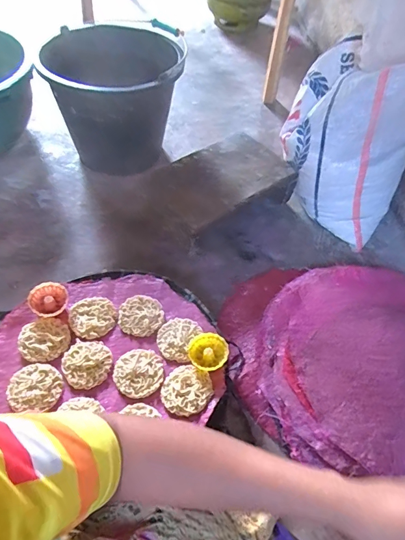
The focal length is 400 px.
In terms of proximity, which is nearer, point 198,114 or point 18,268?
point 18,268

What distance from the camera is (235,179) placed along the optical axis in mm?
881

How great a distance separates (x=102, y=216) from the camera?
933 millimetres

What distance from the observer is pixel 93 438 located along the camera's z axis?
0.319 meters

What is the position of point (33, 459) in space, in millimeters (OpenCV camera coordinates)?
(-112, 125, 259)

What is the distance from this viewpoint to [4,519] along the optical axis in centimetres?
21.9

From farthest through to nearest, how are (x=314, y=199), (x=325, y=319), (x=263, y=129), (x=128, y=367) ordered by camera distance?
(x=263, y=129) → (x=314, y=199) → (x=325, y=319) → (x=128, y=367)

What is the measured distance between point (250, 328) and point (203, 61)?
3.563 feet

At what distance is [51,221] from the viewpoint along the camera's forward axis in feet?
3.010

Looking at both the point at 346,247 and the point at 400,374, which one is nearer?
the point at 400,374

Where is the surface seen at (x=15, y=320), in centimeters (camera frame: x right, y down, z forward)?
(-30.8, 8.3, 65.6)

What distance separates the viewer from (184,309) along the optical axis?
0.705 m

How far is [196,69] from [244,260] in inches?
34.19

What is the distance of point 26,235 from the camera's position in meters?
0.892

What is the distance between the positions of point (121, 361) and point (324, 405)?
0.329 m

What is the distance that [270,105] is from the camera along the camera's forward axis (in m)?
1.268

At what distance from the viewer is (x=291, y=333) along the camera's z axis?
2.313 feet

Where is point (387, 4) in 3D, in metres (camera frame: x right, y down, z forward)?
(0.328, -0.472, 0.728)

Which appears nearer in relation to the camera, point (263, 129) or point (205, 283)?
point (205, 283)

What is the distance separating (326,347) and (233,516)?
1.222 feet

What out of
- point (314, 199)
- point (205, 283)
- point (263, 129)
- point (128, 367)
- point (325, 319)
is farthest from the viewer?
point (263, 129)

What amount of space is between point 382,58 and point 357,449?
0.709 m

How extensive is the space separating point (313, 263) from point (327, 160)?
0.711ft
